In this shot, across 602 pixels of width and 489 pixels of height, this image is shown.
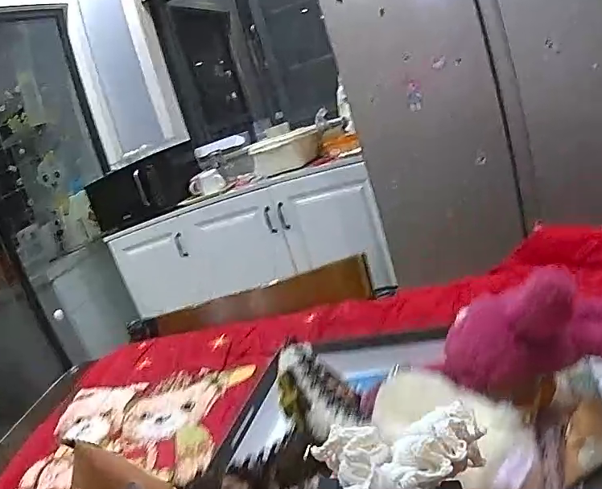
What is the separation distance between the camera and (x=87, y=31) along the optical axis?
7.602 ft

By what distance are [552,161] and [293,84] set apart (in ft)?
4.497

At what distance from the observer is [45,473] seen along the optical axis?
0.483 m

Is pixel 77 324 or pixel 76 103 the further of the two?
pixel 76 103

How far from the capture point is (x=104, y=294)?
239.3cm

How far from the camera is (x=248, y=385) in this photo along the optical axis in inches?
20.33

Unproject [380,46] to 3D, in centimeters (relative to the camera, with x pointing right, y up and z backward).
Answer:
(18.3, 52.9, -121.8)

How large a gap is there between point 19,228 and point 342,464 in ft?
7.226

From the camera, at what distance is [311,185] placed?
1860 millimetres

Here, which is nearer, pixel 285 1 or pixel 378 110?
pixel 378 110

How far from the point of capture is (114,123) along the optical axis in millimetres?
2458

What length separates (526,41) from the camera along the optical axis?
108.5 cm

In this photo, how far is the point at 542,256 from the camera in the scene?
538mm

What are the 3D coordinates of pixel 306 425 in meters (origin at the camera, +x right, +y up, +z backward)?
(0.002, -0.127, -0.335)

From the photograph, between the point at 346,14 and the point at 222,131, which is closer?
the point at 346,14

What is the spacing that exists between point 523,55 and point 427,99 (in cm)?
27.4

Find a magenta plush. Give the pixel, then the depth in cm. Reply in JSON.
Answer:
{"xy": [526, 330], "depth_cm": 26.7}

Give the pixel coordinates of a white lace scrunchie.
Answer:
[397,474]

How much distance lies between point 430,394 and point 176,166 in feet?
6.858
